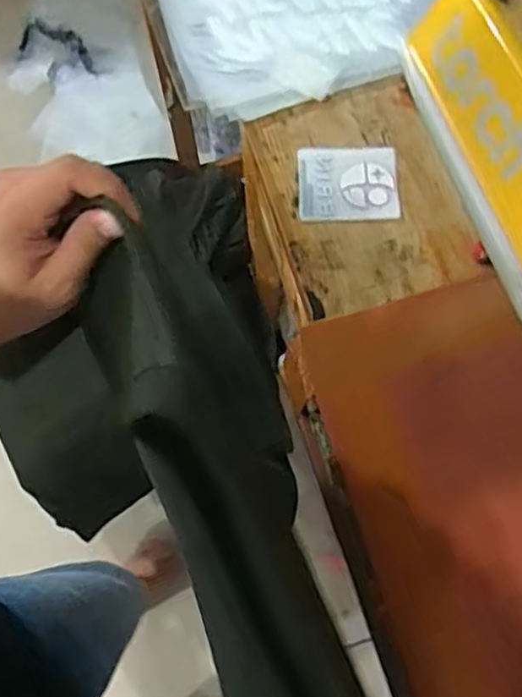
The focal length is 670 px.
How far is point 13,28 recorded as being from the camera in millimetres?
2067

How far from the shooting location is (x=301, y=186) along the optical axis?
69.9cm

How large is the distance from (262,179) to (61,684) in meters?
0.51

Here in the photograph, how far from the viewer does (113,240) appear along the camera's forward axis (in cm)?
32.6

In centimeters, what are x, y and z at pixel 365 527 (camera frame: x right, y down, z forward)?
(7.3, 12.5, 45.7)

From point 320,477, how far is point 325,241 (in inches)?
11.30

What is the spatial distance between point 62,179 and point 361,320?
246mm

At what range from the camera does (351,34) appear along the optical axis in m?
0.77

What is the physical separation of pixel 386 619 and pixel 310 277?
0.35 metres

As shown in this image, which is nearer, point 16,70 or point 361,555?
point 361,555

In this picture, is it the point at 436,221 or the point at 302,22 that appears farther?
the point at 302,22

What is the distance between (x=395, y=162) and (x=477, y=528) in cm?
41.1

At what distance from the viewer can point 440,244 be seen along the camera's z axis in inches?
26.27

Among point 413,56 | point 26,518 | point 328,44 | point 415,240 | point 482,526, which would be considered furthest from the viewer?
point 26,518

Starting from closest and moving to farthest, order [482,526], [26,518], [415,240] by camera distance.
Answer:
[482,526] < [415,240] < [26,518]

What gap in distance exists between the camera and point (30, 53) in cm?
182.2

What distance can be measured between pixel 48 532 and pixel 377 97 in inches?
45.10

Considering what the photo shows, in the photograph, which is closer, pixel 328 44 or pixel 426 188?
pixel 426 188

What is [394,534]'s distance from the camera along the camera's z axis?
45.1cm

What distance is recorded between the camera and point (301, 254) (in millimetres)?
678

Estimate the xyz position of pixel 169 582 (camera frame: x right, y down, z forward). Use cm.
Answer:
(-17.6, 45.0, 125.6)

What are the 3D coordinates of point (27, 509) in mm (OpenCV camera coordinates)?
(-518, 358, 1457)

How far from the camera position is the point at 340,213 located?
688 millimetres
